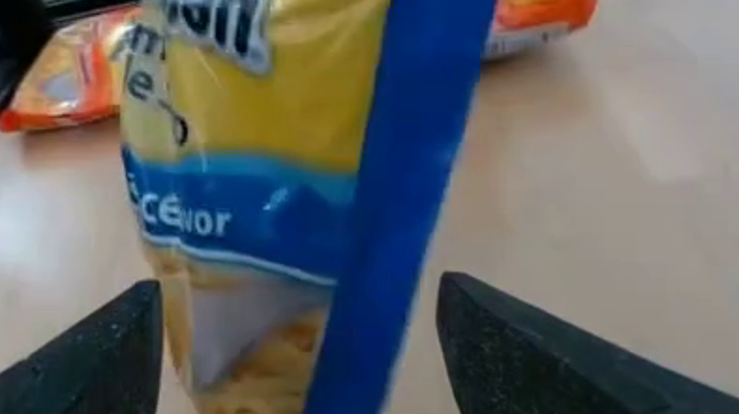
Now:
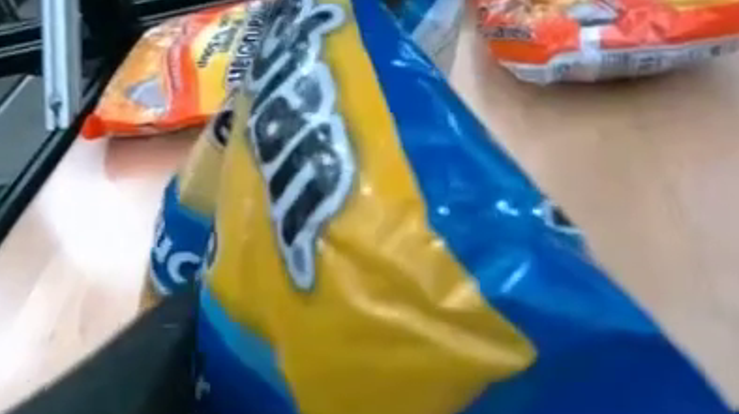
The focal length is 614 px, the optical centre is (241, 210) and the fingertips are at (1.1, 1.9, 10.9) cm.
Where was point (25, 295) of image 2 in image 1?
out of view
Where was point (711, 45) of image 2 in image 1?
[541, 32]
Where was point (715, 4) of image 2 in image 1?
out of view
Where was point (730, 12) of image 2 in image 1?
[553, 5]
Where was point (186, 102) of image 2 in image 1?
[100, 93]
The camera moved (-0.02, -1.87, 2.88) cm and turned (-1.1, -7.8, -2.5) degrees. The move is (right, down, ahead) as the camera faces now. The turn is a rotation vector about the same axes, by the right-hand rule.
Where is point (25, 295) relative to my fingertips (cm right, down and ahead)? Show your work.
Match in image 1: out of view, so can't triangulate
Depth ≈ 30.2 cm
Right of the camera = (x − centre x) × depth ÷ focal length = (25 − 241) × 30.2 ÷ 614 = -10.6 cm
Down from the camera = (y − centre y) × depth ÷ focal length = (295 − 210) × 30.2 ÷ 614 = 4.2 cm
From the fingertips = (right, down, depth) − fingertips = (-10.6, 4.2, 30.2) − (1.1, 1.9, 10.9) = (-11.7, 2.3, 19.3) cm
If I closed now, would that point be between the fingertips? no
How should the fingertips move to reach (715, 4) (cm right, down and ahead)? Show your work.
Match in image 1: out of view, so can't triangulate
Depth ≈ 24.6 cm
Right of the camera ≈ 19.3 cm
Down from the camera ≈ -8.4 cm
From the fingertips = (right, down, depth) − fingertips = (19.3, -8.4, 24.6) − (1.1, 1.9, 10.9) = (18.2, -10.3, 13.7) cm
If I closed now, would that point be between the fingertips? no
